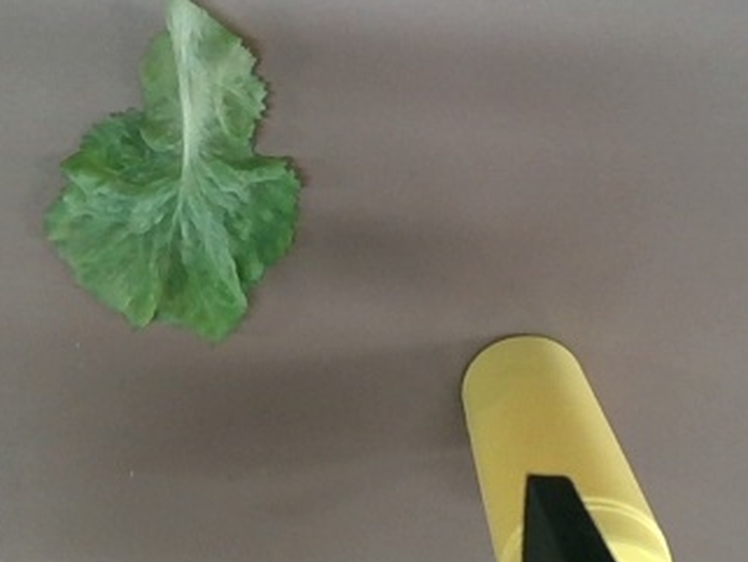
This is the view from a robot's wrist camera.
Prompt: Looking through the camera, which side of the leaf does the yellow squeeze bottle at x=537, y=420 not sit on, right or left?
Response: left

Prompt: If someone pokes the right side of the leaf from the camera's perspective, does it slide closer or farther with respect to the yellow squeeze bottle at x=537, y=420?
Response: farther

